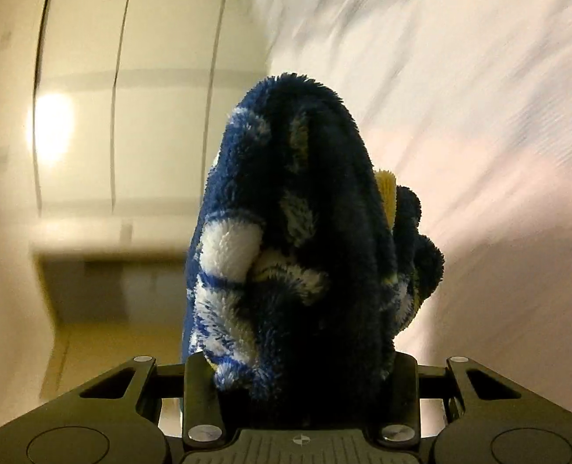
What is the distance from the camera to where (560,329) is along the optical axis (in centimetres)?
18.6

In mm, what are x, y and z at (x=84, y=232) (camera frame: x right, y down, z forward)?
(-1408, -25, 1989)

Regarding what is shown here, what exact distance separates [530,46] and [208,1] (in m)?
1.807

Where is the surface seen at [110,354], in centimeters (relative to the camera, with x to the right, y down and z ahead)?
(-138.9, 92.5, 218.7)

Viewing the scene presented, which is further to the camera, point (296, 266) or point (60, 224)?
point (60, 224)

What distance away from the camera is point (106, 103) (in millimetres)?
1599

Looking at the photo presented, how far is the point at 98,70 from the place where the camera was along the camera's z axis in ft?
4.867

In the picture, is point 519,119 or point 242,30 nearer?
point 519,119

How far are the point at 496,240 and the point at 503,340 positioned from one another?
0.096 metres

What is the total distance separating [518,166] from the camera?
0.235 m

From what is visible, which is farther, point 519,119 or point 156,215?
point 156,215

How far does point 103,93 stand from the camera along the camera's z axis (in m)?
1.562

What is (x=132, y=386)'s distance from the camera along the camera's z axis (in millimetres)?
69

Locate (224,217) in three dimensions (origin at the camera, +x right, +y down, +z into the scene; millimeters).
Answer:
(-13, -3, 68)

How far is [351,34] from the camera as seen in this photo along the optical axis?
0.502 m

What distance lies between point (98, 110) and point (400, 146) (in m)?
1.828

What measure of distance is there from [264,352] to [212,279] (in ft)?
0.066

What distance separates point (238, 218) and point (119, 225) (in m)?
2.284

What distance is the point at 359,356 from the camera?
0.069 m

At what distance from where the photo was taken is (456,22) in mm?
277

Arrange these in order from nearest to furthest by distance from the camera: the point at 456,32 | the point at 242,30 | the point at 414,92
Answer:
the point at 456,32
the point at 414,92
the point at 242,30

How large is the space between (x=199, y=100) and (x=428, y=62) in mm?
1689

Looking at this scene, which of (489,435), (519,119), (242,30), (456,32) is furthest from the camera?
(242,30)
